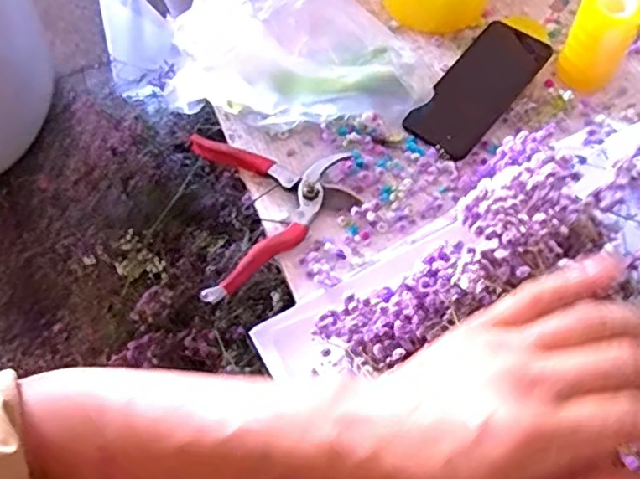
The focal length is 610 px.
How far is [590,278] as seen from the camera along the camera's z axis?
291mm

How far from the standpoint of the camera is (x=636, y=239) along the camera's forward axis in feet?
1.83

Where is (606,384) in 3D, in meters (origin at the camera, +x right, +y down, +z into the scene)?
(0.122, 0.062, 0.264)

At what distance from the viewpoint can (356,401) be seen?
300 mm

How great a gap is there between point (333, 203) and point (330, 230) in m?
0.03

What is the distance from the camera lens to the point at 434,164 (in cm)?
60.8

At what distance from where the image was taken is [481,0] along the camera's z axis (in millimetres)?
685

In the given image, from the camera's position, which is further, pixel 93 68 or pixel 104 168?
pixel 93 68

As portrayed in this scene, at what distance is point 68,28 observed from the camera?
156.4 centimetres

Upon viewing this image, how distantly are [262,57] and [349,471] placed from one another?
1.431ft

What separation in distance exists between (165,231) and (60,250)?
0.33 metres

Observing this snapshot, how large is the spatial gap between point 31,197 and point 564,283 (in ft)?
4.32

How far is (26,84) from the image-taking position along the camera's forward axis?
132.3 centimetres

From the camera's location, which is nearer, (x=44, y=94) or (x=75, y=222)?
(x=75, y=222)

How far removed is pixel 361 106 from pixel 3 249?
3.394 feet

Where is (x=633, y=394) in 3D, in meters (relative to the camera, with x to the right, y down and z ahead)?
(0.133, 0.066, 0.262)

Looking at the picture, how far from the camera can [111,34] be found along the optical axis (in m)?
1.40

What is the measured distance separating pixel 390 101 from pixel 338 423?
1.298ft

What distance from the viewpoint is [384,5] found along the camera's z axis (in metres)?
0.72

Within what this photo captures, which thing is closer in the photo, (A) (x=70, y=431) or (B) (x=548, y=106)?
(A) (x=70, y=431)

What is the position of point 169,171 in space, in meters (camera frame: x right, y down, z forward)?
(-0.279, -0.126, 1.128)

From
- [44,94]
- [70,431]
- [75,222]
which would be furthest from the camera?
[44,94]

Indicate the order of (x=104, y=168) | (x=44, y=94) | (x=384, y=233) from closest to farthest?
(x=384, y=233)
(x=104, y=168)
(x=44, y=94)
